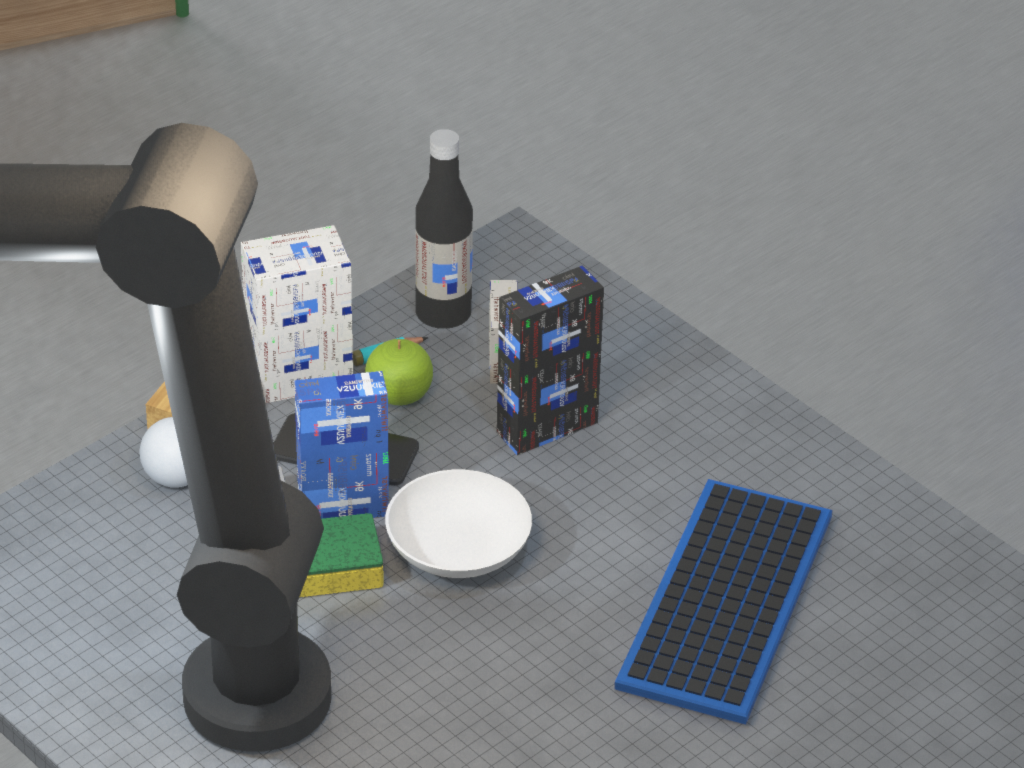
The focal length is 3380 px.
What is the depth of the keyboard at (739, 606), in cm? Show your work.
Real span: about 13.2 cm
Edge pixels: (664, 575), (786, 625)
Span in the image = sqrt((786 - 664)^2 + (625 - 575)^2) = 132 px
Depth = focal length * real span / span in the image = 3380 * 13.2 / 132 = 338.0 cm
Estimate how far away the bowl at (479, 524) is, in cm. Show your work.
Real span: about 14.3 cm
Edge pixels: (386, 524), (531, 524)
Span in the image = 531 - 386 = 145 px
Depth = focal length * real span / span in the image = 3380 * 14.3 / 145 = 333.3 cm
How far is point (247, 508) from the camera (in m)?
2.98
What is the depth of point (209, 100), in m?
5.20
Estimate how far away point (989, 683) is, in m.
3.22
